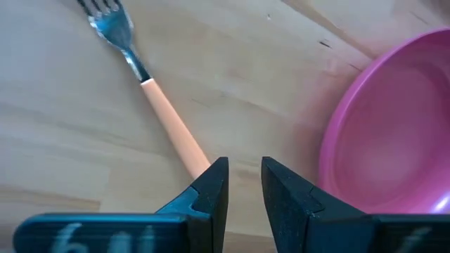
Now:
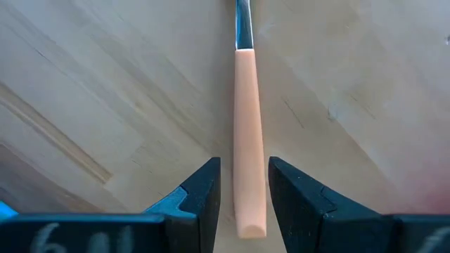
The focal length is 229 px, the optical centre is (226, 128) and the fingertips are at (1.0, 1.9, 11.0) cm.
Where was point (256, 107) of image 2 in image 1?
[174, 114]
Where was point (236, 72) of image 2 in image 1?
[148, 97]
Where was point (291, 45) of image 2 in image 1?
[175, 61]
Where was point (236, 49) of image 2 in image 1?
[140, 83]
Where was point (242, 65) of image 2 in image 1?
[150, 91]
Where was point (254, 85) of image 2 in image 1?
[165, 100]
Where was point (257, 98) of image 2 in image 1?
[171, 107]
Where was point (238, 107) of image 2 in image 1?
[162, 118]
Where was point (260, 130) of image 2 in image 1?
[183, 126]
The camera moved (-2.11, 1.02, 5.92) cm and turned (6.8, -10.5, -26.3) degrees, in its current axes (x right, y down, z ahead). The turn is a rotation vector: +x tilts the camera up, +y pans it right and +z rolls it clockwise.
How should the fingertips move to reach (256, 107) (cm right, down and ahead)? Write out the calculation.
Match in image 1: (174, 114)
Lens distortion: small
Corrected for the turn = (174, 114) rotated by (-6.8, 10.5, 26.3) degrees = (221, 129)
Parallax in x = 221 - 256 = -35 px
Pixels from centre = 221 - 226 = -5 px
Depth = (focal length * move right - pixels from centre * move ahead) / parallax = (229 * (-2.11) - (-5) * 5.92) / (-35) = (-483.19 - (-29.6)) / (-35) = -453.59 / (-35) = 13.0 cm
Right of the camera = (x - centre x) * depth / focal length = (256 - 226) * 13.0 / 229 = 1.7 cm
Down from the camera = (y - centre y) * depth / focal length = (107 - 128) * 13.0 / 229 = -1.2 cm
Offset = (right, down, depth) - fingertips = (1.7, -1.2, 13.0) - (1.0, 1.9, 11.0) = (0.7, -3.1, 2.0) cm
Between the fingers? no
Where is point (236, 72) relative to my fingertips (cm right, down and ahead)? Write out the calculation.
Match in image 1: (148, 97)
Lens distortion: small
Corrected for the turn = (148, 97) rotated by (-6.8, 10.5, 26.3) degrees = (206, 104)
Parallax in y = 104 - 72 = 32 px
Pixels from centre = 104 - 128 = -24 px
Depth = (focal length * move down - pixels from centre * move ahead) / parallax = (229 * 1.02 - (-24) * 5.92) / 32 = (233.58 - (-142.08)) / 32 = 375.66 / 32 = 11.7 cm
Right of the camera = (x - centre x) * depth / focal length = (236 - 226) * 11.7 / 229 = 0.5 cm
Down from the camera = (y - centre y) * depth / focal length = (72 - 128) * 11.7 / 229 = -2.9 cm
Offset = (right, down, depth) - fingertips = (0.5, -2.9, 11.7) - (1.0, 1.9, 11.0) = (-0.5, -4.8, 0.7) cm
Between the fingers? no
